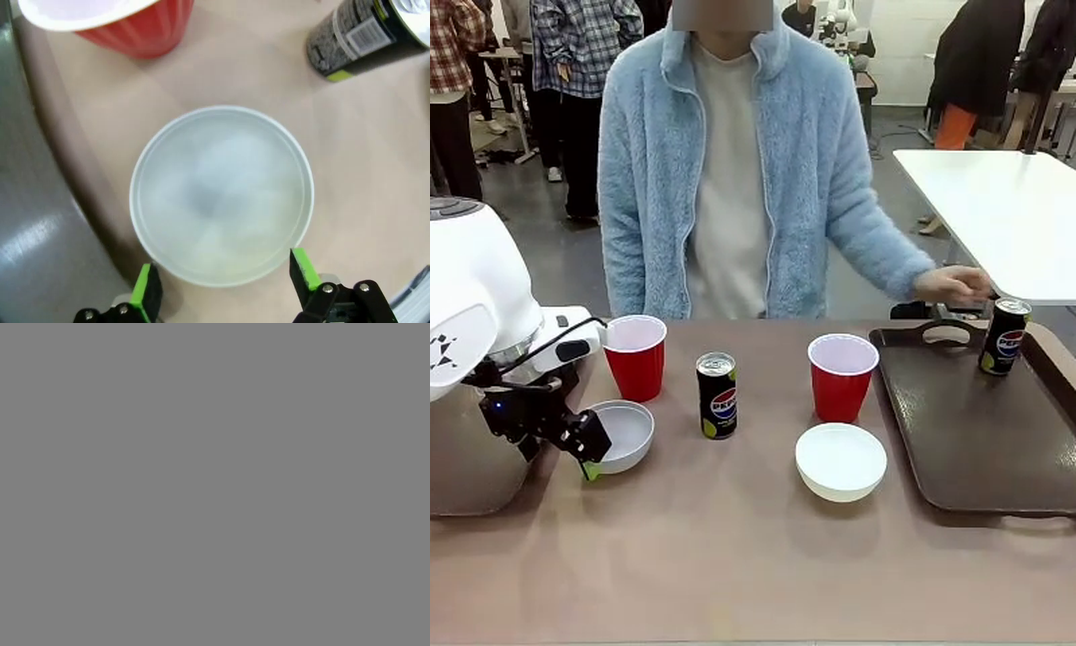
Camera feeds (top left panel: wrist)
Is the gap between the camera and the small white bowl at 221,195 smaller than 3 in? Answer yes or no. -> no
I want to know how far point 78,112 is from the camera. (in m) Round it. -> That's 0.16 m.
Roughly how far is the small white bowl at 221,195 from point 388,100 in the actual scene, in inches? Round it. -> Approximately 8 in.
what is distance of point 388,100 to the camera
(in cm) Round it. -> Around 20 cm.
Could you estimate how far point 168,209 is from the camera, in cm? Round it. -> The camera is 18 cm from point 168,209.
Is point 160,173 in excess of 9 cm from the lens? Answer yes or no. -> yes
